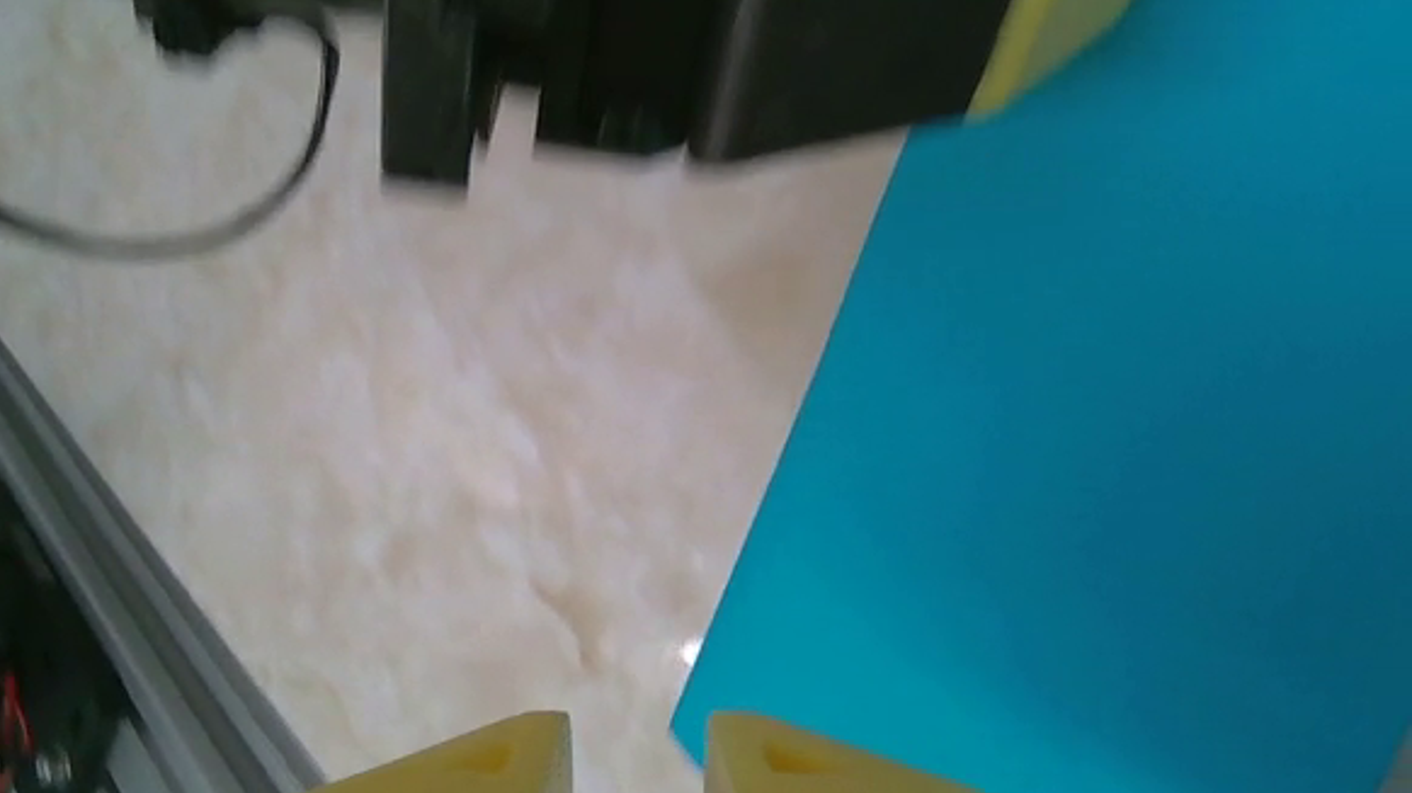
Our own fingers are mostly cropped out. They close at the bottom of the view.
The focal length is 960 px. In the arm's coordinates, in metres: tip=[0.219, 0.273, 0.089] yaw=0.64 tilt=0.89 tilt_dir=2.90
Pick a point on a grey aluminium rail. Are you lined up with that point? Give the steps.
Grey aluminium rail: pixel (76, 556)
Spot straight below the gripper: (941, 687)
Offset right in the picture: about -0.332 m
Offset up in the picture: about 0.026 m
Picture right, in the arm's axes = (cos(yaw), sin(yaw)) = (cos(0.64), sin(0.64)) = (0.802, 0.597)
Picture up, in the arm's axes = (-sin(yaw), cos(yaw)) = (-0.597, 0.802)
Move = offset right * picture right + offset up * picture up = -0.332 * (0.802, 0.597) + 0.026 * (-0.597, 0.802) = (-0.282, -0.177) m
Goal = tip + move = (0.219, 0.273) + (-0.282, -0.177) = (-0.063, 0.096) m
Distance to move = sqrt((-0.282)^2 + (-0.177)^2) = 0.333 m
Lined up (within 0.02 m)? 0.333 >= 0.02, so no
